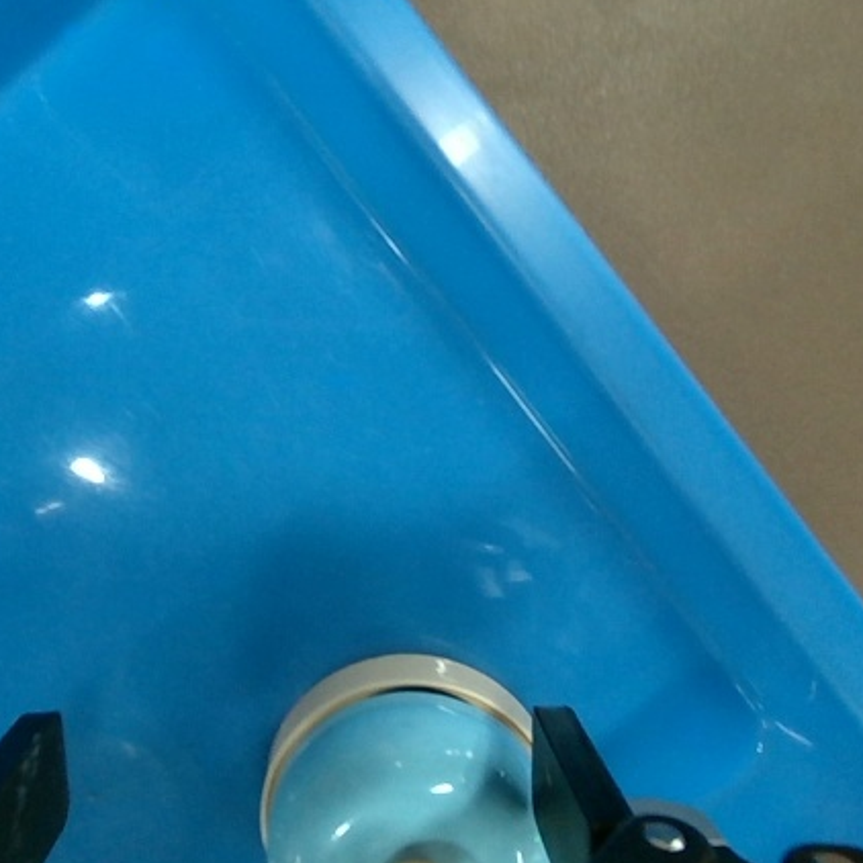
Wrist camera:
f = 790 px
lateral correction for the blue bell @ [397, 800]:
right 2cm
the blue bell @ [397, 800] distance from viewpoint:
15cm
